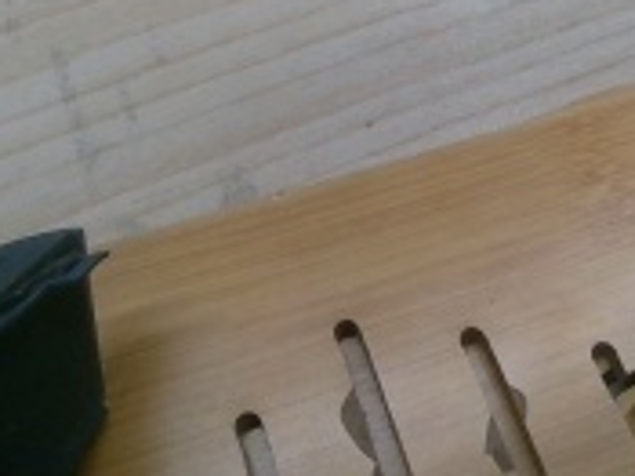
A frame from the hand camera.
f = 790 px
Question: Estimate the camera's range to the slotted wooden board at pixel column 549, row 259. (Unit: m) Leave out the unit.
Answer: 0.106

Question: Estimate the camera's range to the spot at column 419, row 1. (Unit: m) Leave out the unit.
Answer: 0.139

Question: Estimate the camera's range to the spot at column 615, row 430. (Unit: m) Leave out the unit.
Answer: 0.094

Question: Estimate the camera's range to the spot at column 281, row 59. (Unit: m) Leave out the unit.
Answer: 0.135

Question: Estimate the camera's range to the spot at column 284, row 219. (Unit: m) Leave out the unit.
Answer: 0.112

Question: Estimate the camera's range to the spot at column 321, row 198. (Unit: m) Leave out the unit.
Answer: 0.113

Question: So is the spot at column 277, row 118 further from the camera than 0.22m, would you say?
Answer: no

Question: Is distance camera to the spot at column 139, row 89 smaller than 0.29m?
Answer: yes

